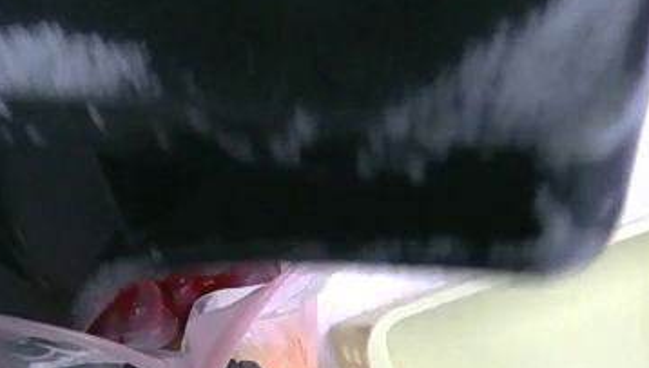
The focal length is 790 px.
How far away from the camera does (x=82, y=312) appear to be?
0.337 feet

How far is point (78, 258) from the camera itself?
3.49 inches

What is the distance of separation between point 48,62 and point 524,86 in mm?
32

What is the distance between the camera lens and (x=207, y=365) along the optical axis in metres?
0.114

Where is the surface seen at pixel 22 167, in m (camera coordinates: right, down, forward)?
(-0.032, -0.002, 0.080)

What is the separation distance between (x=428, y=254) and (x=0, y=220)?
6.2cm

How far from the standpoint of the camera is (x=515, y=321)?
47.9 centimetres

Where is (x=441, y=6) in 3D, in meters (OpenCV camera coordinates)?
(0.007, -0.010, 0.049)

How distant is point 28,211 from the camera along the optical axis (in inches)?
3.44

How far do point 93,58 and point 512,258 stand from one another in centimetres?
3.0

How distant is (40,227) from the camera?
0.291 feet

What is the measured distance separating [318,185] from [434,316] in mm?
420

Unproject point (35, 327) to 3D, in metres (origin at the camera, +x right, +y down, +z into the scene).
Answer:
(-0.044, 0.022, 0.113)

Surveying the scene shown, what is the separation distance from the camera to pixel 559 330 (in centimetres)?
48.8

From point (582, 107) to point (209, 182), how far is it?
27 millimetres

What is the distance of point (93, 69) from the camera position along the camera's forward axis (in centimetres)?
5.4

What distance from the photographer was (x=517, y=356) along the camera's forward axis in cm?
47.6
